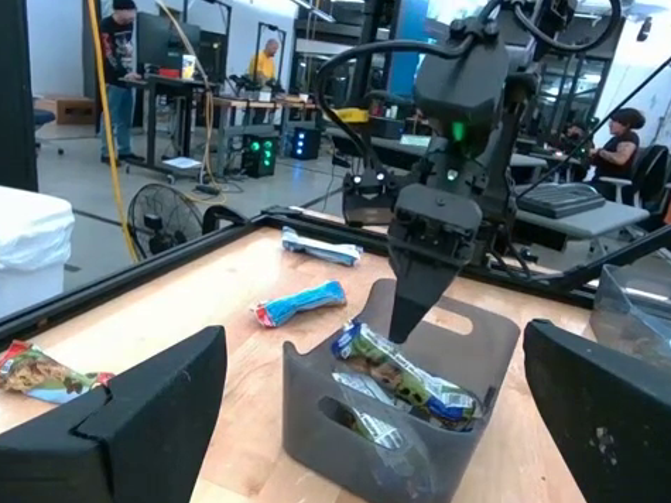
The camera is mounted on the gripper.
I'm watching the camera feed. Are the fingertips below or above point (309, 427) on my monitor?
above

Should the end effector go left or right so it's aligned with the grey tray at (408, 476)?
right

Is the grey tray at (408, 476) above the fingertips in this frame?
no

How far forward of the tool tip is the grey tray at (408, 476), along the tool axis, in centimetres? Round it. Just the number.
12

